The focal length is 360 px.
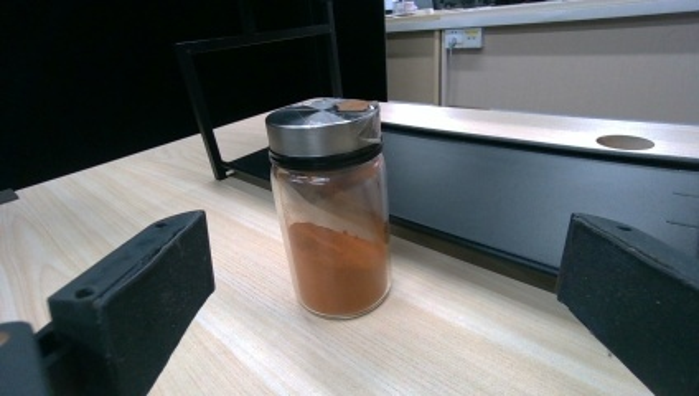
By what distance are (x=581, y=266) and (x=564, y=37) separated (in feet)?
5.377

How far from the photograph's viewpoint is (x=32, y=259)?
30.5 cm

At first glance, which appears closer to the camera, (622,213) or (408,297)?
(408,297)

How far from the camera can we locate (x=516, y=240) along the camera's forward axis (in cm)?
26.0

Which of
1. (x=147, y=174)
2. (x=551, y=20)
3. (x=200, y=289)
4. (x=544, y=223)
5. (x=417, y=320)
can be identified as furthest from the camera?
(x=551, y=20)

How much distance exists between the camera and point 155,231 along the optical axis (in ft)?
0.255

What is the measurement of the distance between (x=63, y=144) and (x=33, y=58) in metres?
0.194

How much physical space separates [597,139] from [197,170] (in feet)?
1.631

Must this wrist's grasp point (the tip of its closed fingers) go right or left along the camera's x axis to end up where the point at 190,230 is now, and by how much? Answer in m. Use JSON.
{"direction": "left", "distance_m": 0.045}

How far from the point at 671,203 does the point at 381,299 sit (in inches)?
9.87

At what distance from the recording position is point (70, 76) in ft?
2.766

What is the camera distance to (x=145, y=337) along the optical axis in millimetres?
65

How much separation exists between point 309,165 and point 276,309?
102 millimetres

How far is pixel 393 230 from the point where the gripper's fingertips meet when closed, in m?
0.188

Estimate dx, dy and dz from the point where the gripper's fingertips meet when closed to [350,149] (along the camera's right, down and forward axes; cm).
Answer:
(-0.8, -3.1, 6.7)

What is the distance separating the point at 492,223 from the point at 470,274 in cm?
6.5

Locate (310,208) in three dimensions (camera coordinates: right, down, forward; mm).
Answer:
(-20, 6, 189)

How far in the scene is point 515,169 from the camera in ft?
1.197

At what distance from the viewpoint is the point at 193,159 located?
1.665ft

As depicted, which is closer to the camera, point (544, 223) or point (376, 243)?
point (376, 243)

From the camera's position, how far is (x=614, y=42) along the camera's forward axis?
4.231 feet

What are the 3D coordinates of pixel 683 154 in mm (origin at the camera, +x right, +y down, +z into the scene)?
(348, -46, 371)

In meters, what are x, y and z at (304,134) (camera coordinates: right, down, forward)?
(-0.022, -0.031, 0.174)

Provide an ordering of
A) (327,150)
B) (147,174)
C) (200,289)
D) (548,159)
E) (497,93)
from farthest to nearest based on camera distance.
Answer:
1. (497,93)
2. (147,174)
3. (548,159)
4. (327,150)
5. (200,289)

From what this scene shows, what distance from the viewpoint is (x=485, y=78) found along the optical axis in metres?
1.638

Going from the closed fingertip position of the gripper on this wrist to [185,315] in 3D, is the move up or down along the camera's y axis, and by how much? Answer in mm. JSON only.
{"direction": "down", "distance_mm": 20}

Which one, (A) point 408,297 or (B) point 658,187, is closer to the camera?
(A) point 408,297
